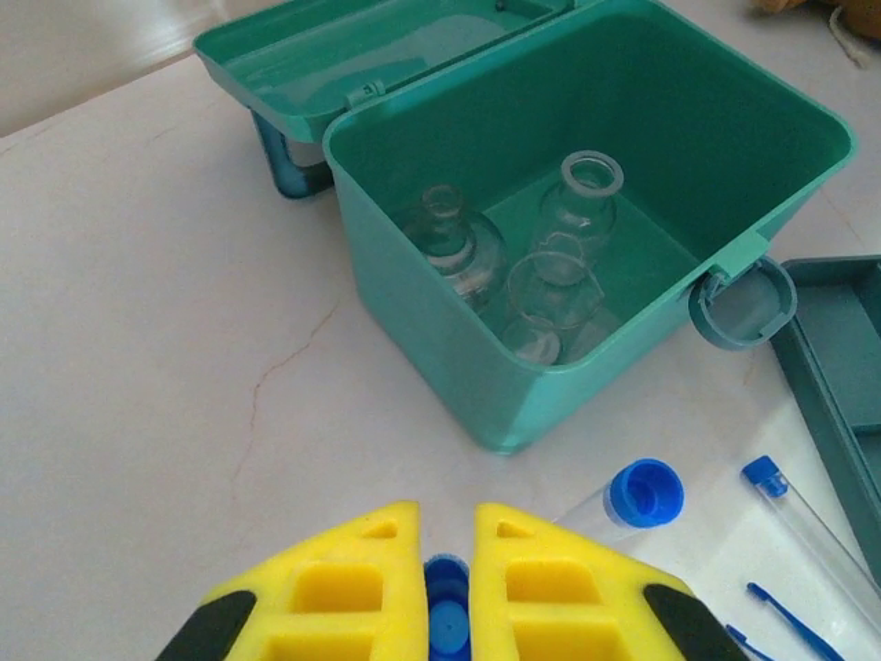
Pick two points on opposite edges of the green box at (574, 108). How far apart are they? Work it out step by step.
Physical size ≈ 22.4 cm
Opposite edges: (352, 257), (695, 28)
Size in the image = sqrt((695 - 352)^2 + (257 - 28)^2) = 412 px
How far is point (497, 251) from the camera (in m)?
0.302
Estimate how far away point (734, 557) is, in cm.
27.6
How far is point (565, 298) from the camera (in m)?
0.318
